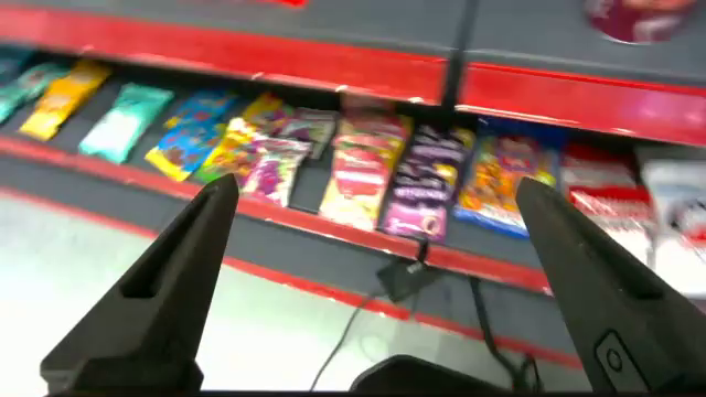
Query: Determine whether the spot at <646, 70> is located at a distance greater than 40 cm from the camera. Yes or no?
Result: no
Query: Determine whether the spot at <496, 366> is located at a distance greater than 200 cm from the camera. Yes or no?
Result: no
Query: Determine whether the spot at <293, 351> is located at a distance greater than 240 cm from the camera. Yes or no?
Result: no
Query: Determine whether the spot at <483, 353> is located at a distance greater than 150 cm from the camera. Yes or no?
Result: no
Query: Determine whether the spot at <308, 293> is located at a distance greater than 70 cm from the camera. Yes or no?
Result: yes
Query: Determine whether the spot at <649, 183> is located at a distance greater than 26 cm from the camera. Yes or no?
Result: yes
